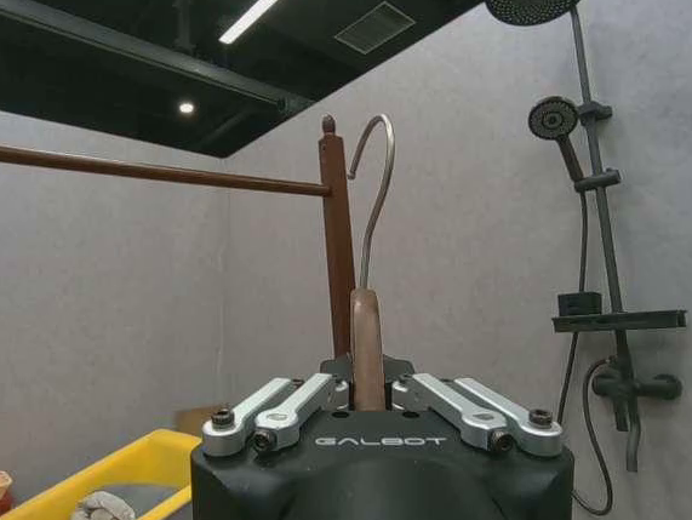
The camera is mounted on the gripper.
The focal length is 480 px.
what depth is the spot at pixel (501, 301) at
147.3 centimeters
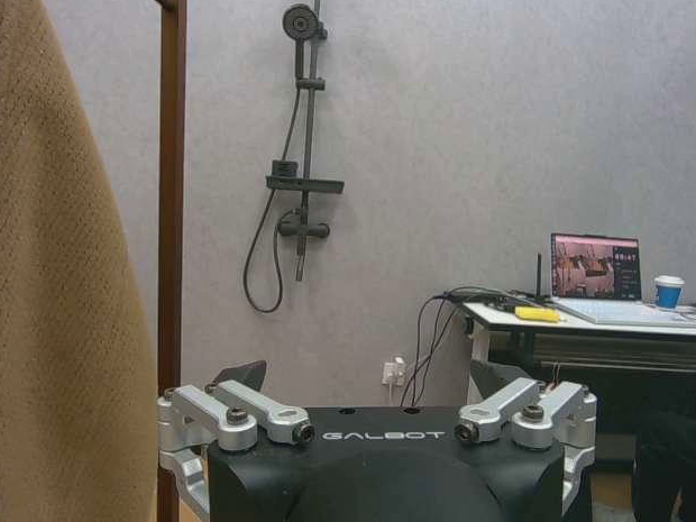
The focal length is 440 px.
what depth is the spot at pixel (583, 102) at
169.4 centimeters
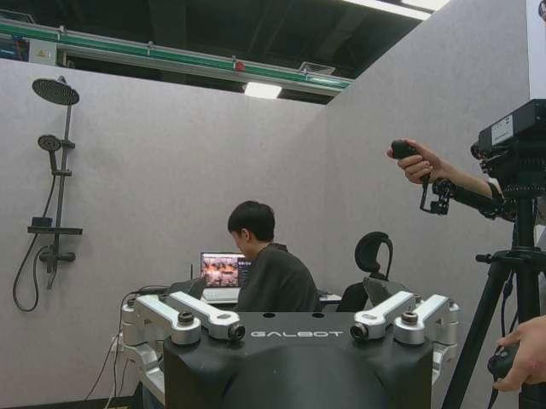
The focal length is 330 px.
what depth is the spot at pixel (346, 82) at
471.3 centimeters
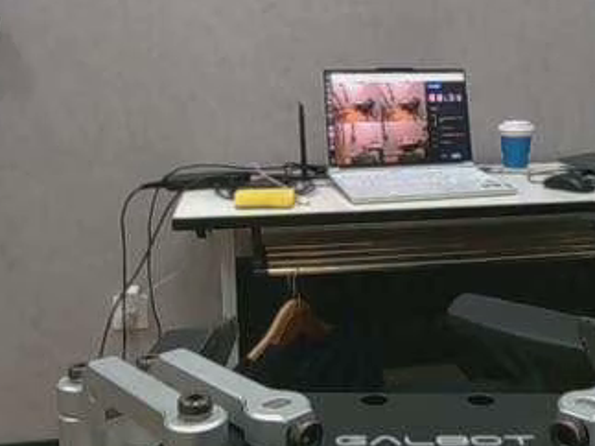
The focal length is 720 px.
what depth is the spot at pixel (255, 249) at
142.2 centimeters
